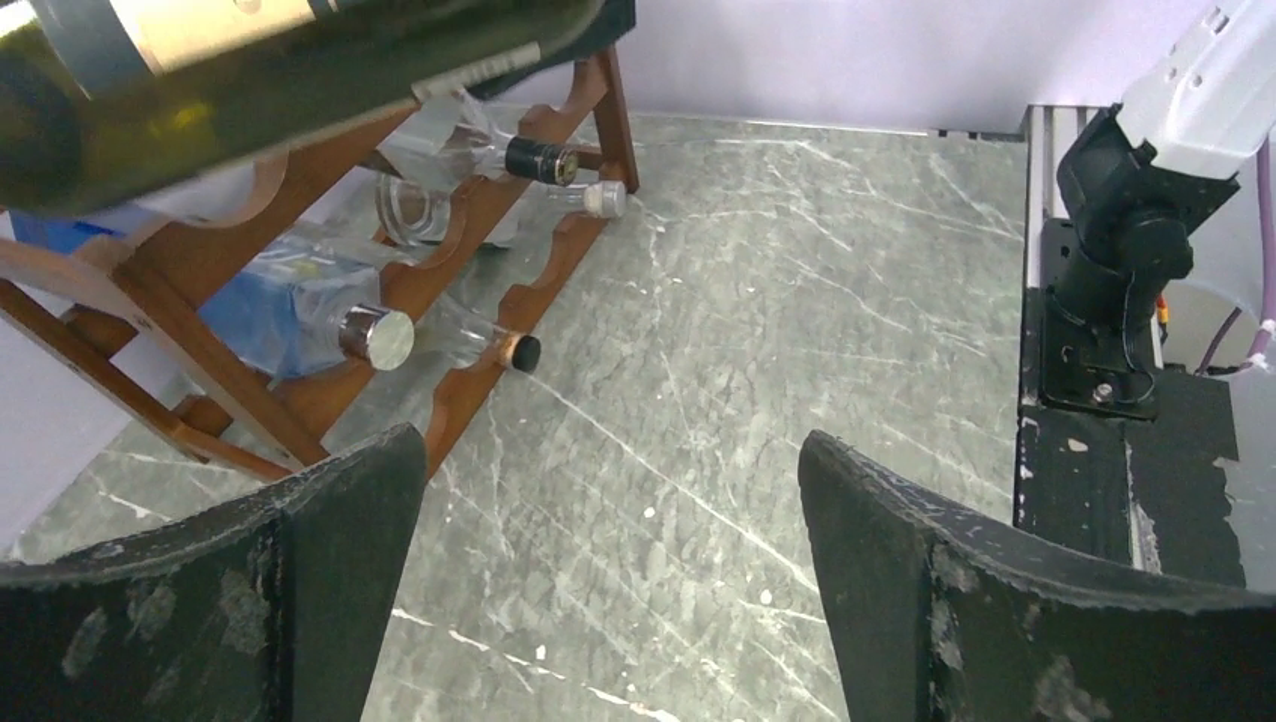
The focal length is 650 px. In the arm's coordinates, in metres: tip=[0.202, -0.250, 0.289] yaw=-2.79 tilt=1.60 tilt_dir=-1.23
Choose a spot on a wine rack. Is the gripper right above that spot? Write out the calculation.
Wine rack: at (139, 279)
Spot straight below the gripper: below the image
Offset right in the image ≈ -0.207 m
Offset up in the image ≈ 0.115 m
Image right, in the arm's axes = (cos(yaw), sin(yaw)) = (cos(-2.79), sin(-2.79)) = (-0.939, -0.344)
Image up, in the arm's axes = (-sin(yaw), cos(yaw)) = (0.344, -0.939)
Move = offset right · image right + offset up · image up = -0.207 · (-0.939, -0.344) + 0.115 · (0.344, -0.939) = (0.234, -0.037) m
Target = tip + move = (0.202, -0.250) + (0.234, -0.037) = (0.436, -0.287) m
Distance to move = √(0.234² + (-0.037)²) = 0.237 m
Lined up (within 0.02 m)? 0.237 ≥ 0.02, so no
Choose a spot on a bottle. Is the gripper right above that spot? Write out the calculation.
Bottle: at (157, 91)
Spot straight below the gripper: below the image
Offset right in the image ≈ -0.133 m
Offset up in the image ≈ 0.104 m
Image right, in the arm's axes = (cos(yaw), sin(yaw)) = (cos(-2.79), sin(-2.79)) = (-0.939, -0.344)
Image up, in the arm's axes = (-sin(yaw), cos(yaw)) = (0.344, -0.939)
Move = offset right · image right + offset up · image up = -0.133 · (-0.939, -0.344) + 0.104 · (0.344, -0.939) = (0.161, -0.052) m
Target = tip + move = (0.202, -0.250) + (0.161, -0.052) = (0.363, -0.302) m
Distance to move = √(0.161² + (-0.052)²) = 0.169 m
Lined up (within 0.02 m)? 0.169 ≥ 0.02, so no
